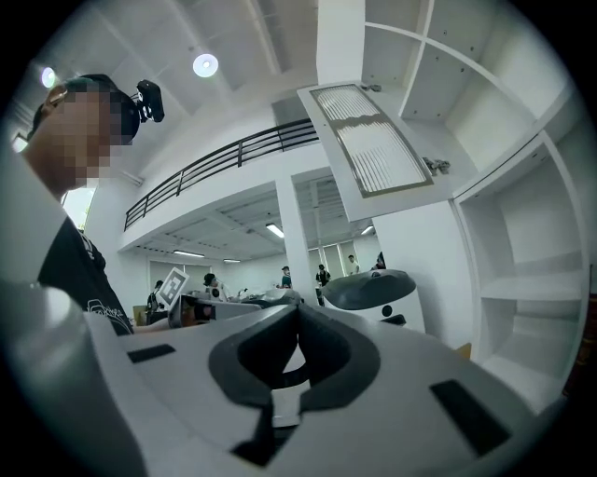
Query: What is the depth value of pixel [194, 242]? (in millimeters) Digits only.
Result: 3868
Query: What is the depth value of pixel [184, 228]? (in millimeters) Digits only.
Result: 2942
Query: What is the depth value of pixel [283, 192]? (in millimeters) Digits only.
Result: 1668
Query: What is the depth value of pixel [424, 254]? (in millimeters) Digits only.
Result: 665
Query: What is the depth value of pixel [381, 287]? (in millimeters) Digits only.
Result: 585
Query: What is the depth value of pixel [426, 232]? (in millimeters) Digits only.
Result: 623
